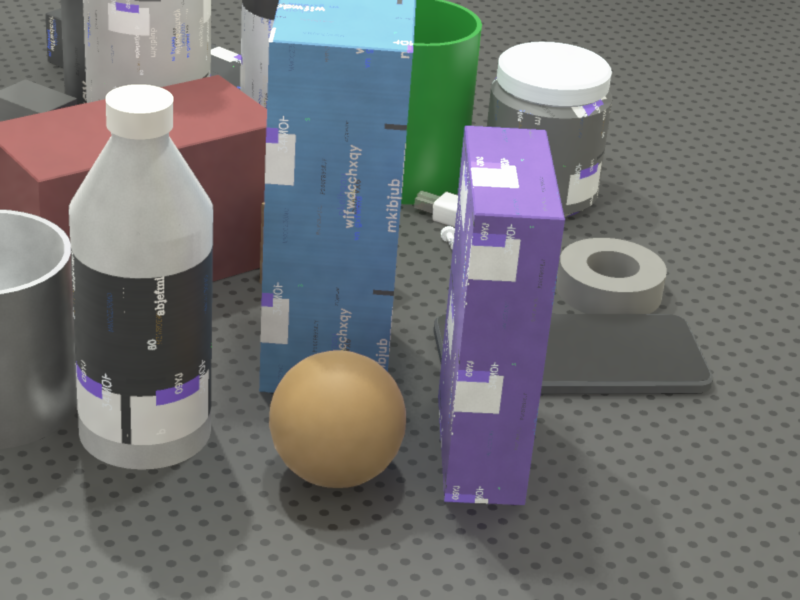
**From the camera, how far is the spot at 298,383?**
Around 76.2 cm

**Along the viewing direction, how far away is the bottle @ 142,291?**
Around 73.9 cm

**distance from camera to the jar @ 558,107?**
Around 100.1 cm

